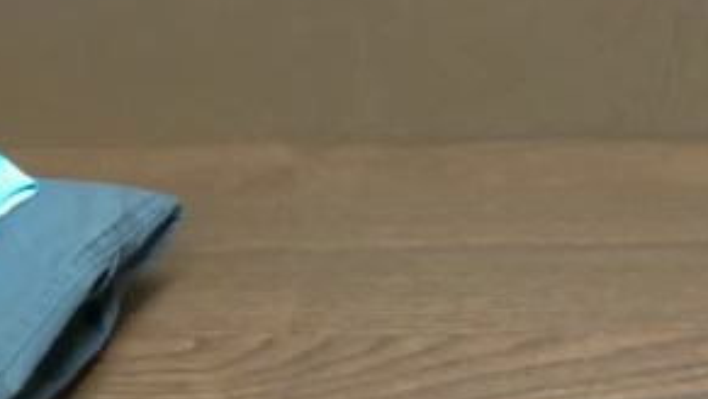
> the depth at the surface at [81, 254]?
359 mm.
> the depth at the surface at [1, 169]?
407 mm.
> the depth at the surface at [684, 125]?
608 mm.
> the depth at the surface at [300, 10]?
572 mm.
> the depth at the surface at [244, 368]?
381 mm.
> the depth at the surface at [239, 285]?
448 mm.
